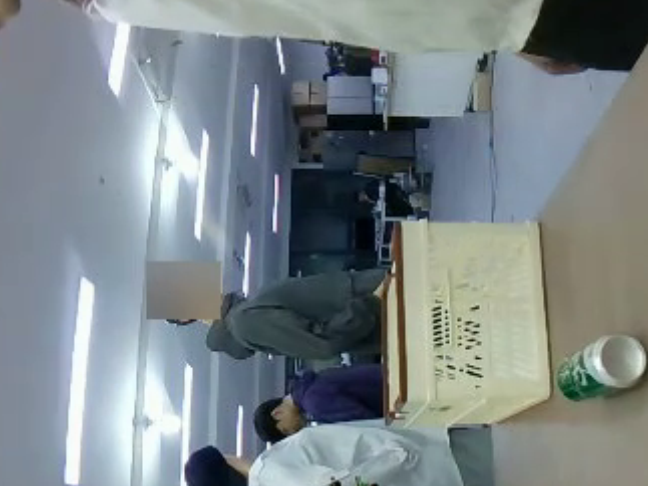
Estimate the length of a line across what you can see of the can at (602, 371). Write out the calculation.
Actual size ≈ 5.0 cm
Opposite edges: (587, 345), (615, 392)
Apparent size = √((615 - 587)² + (392 - 345)²) = 55 px
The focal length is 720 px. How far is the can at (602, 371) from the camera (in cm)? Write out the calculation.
Distance from the camera = focal length · actual size / apparent size = 720 · 5.0 / 55 = 65.5 cm
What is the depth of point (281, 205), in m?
6.335
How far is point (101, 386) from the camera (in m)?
3.843
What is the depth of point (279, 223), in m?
6.385
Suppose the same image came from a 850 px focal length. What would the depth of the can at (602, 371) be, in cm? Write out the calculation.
Distance from the camera = focal length · actual size / apparent size = 850 · 5.0 / 55 = 77.3 cm
